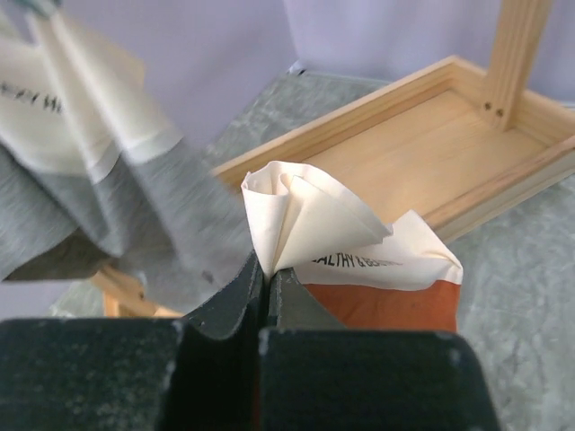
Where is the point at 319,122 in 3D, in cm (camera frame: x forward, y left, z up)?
(49.3, -4.6, 13.4)

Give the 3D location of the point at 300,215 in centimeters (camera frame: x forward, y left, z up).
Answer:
(12.4, -0.5, 0.1)

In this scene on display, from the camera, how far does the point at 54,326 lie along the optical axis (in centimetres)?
3.4

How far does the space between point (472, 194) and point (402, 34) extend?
356mm

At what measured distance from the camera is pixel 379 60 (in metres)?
0.632

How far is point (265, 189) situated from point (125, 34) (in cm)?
44.2

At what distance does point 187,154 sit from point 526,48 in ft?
1.288

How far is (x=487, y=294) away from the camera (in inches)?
13.50

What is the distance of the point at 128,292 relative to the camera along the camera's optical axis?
361mm

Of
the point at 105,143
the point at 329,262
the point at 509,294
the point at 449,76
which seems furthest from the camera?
the point at 449,76

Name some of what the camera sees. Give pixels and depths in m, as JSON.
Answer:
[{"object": "bunched waistband", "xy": [302, 220], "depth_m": 0.124}, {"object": "grey cloth", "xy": [135, 215], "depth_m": 0.221}]

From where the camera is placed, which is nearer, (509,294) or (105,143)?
(105,143)

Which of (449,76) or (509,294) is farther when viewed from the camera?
(449,76)

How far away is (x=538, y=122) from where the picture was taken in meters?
0.419

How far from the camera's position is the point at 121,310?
36.7 cm

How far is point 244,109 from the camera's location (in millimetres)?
652

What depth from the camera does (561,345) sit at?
30.1 cm

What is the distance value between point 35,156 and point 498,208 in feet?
1.365
